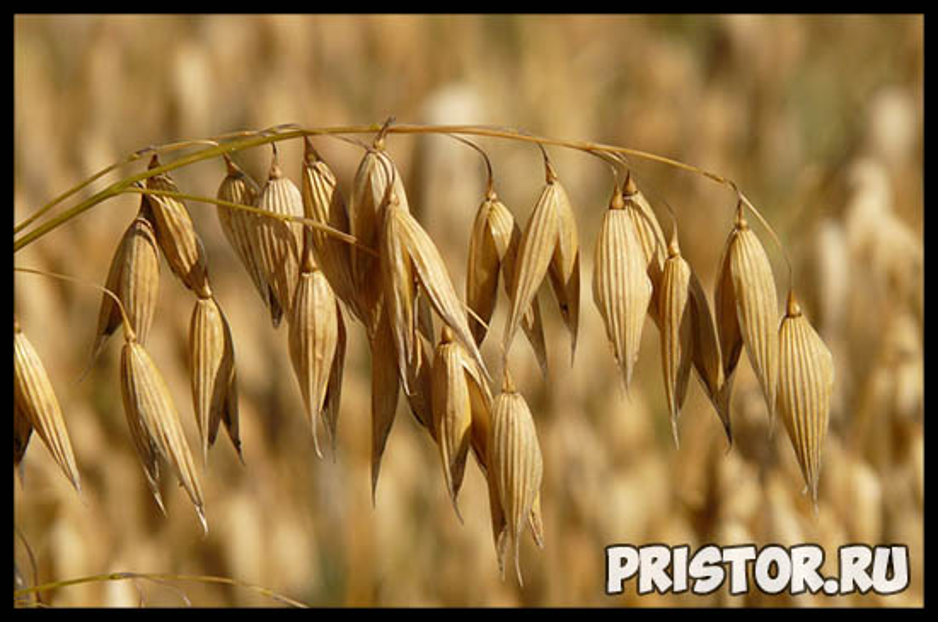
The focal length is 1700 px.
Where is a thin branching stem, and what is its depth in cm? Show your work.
Position in the image: (307, 132)
Edge pixels: (14, 227), (723, 179)
Size in the image = √((723 − 14)² + (227 − 179)²) = 711 px
Real size ≈ 7.2 cm
Depth = focal length × real size ÷ size in the image = 1700 × 7.2 ÷ 711 = 17.2 cm
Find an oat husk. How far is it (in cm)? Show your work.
Position in the image: (747, 311)
Edge pixels: (741, 203), (770, 420)
Size in the image = √((770 − 741)² + (420 − 203)²) = 219 px
Real size ≈ 2.3 cm
Depth = focal length × real size ÷ size in the image = 1700 × 2.3 ÷ 219 = 17.9 cm
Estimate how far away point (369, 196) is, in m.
0.178
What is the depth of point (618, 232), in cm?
18.2
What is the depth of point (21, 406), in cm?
17.5
